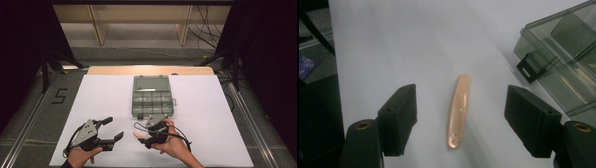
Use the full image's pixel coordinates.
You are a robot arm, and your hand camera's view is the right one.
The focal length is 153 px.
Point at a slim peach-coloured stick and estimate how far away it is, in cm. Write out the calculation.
Pixel: (459, 108)
Endpoints: (451, 148), (464, 74)
Size in pixels = √((464 - 451)² + (148 - 74)²) = 75 px
Physical size ≈ 8.2 cm
Depth = focal length × physical size / size in pixels = 153 × 8.2 / 75 = 16.7 cm
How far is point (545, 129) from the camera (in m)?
0.07
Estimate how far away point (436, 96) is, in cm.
17.2
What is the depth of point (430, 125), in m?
0.16
